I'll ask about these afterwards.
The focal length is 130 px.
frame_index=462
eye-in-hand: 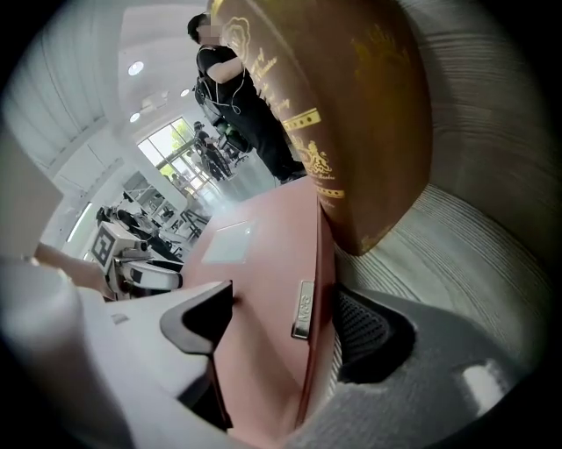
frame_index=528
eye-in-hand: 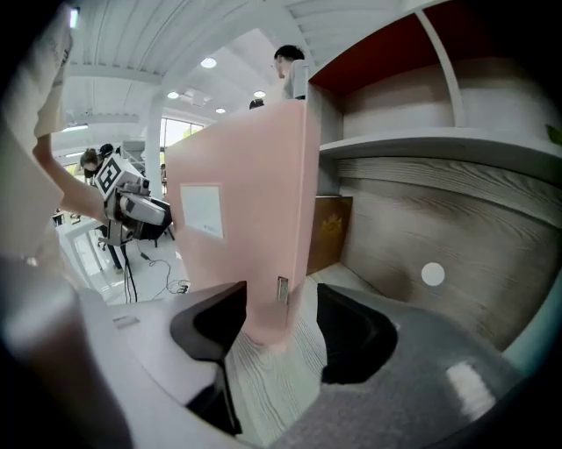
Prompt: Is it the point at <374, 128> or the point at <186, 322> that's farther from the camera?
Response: It's the point at <374, 128>.

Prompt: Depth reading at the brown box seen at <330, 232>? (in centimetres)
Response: Depth: 34.0 centimeters.

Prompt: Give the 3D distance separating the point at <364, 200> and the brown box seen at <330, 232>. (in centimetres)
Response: Approximately 12.0 centimeters.

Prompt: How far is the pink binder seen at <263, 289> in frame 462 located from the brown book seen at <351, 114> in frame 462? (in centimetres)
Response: Straight line: 13.0 centimeters.

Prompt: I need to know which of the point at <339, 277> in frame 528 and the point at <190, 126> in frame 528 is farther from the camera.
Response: My answer is the point at <190, 126> in frame 528.

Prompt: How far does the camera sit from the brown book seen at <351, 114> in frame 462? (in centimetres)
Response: The brown book seen at <351, 114> in frame 462 sits about 4.8 centimeters away.

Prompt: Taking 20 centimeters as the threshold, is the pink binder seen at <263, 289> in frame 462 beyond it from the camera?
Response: no

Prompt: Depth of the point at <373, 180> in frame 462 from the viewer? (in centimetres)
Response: The point at <373, 180> in frame 462 sits about 7.2 centimeters away.

